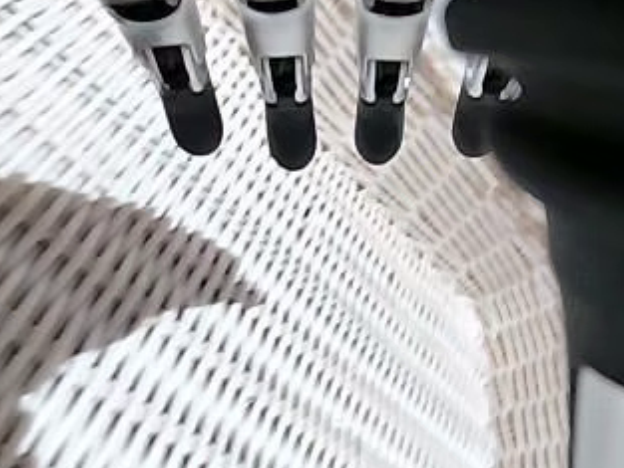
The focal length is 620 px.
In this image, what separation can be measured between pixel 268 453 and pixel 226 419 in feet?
0.06

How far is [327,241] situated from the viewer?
0.837 feet

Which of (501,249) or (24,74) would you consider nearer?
(24,74)

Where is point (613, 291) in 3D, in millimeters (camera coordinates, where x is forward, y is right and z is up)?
(63, 30, -6)

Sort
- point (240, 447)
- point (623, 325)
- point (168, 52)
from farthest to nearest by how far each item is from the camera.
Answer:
point (240, 447)
point (168, 52)
point (623, 325)

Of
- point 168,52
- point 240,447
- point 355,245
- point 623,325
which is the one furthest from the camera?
point 355,245

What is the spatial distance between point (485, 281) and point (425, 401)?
0.10 metres

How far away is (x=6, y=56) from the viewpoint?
0.17 m

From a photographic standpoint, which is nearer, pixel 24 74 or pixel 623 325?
pixel 623 325

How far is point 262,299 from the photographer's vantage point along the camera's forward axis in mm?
211

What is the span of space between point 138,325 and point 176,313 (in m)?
0.01

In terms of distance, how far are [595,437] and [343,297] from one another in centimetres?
17.6

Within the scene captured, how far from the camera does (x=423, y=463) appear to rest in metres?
0.24

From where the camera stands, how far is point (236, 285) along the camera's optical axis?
205mm

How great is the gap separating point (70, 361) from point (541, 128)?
126 millimetres

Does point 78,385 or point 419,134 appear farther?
point 419,134

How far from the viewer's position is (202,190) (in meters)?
0.21

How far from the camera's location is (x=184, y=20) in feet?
0.40

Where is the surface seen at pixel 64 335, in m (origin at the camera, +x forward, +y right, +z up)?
(0.151, -0.061, -0.025)

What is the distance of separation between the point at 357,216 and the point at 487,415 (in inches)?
4.53

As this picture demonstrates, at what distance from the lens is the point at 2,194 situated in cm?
15.6

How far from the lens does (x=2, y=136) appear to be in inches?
6.44

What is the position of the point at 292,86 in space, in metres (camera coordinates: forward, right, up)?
(0.143, -0.004, 0.032)
